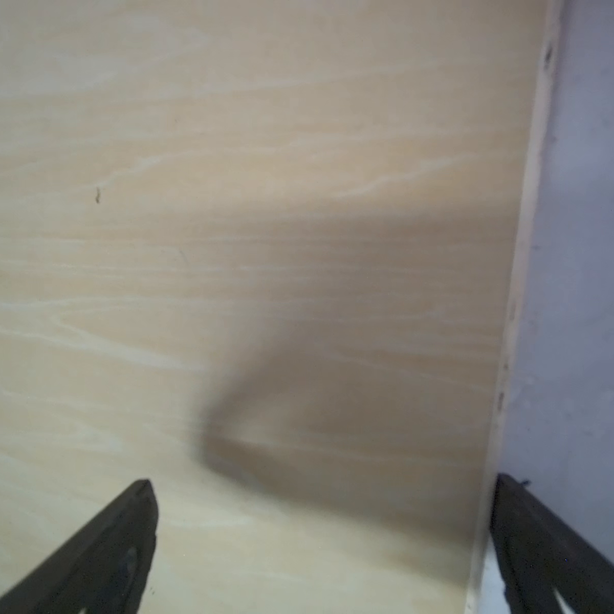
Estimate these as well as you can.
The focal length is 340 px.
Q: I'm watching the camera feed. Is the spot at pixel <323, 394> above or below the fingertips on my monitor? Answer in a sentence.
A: The spot at pixel <323, 394> appears above the fingertips in the image.
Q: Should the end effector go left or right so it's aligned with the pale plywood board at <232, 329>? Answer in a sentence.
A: From the hand's current position, the pale plywood board at <232, 329> is to the left.
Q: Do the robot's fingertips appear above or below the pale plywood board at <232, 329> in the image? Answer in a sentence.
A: The robot's fingertips appear below the pale plywood board at <232, 329> in the image.
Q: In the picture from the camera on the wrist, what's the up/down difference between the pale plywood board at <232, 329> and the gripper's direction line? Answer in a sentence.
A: Seen from the wrist camera, the pale plywood board at <232, 329> sits off the gripper axis vertically, at 3.2 cm up.
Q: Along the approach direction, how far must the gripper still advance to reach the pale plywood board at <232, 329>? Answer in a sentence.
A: Measured along the approach axis, the fingertips are short of the pale plywood board at <232, 329> by 2.9 cm.
